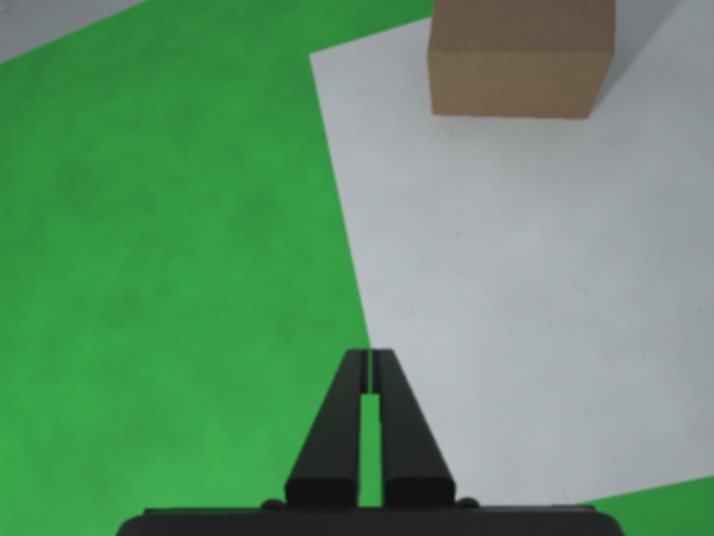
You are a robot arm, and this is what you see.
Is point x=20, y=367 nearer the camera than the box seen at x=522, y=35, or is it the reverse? The box seen at x=522, y=35.
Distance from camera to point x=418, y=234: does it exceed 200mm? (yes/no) Yes.
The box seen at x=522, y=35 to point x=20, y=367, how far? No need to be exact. ~465mm.
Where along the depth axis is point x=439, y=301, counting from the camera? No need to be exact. ~354mm.
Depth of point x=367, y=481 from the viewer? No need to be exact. ~328mm.
